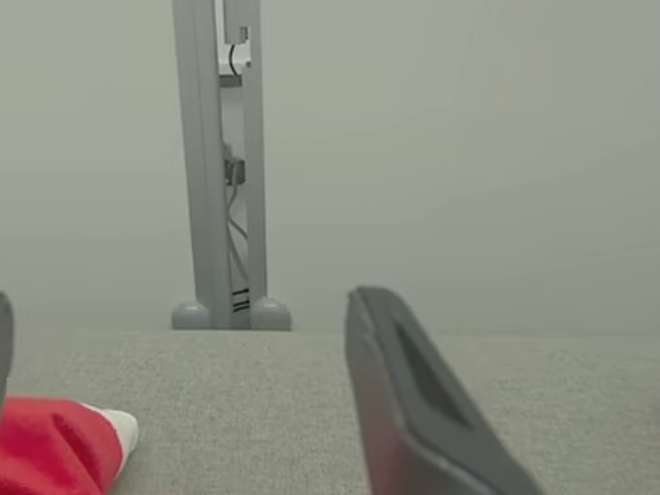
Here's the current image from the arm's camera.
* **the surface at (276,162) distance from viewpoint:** 759 mm
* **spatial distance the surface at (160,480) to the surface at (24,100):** 497 mm
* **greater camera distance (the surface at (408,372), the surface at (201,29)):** the surface at (201,29)
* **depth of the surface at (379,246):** 783 mm
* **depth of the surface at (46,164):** 748 mm
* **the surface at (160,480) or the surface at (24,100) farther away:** the surface at (24,100)
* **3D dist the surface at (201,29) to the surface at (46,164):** 193 mm
